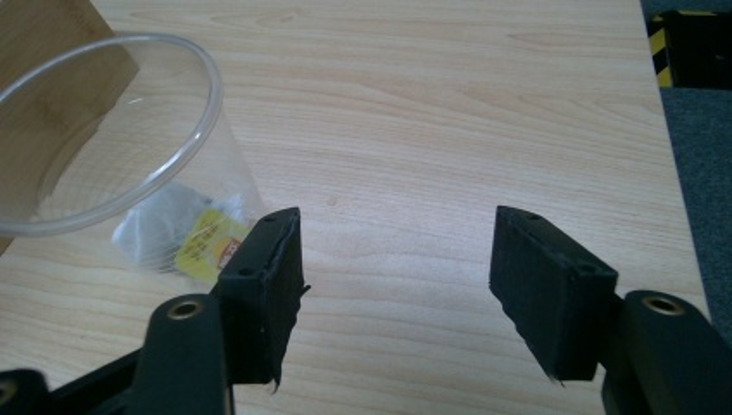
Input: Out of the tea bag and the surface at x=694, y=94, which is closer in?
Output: the tea bag
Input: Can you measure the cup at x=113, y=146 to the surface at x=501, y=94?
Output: 9 inches
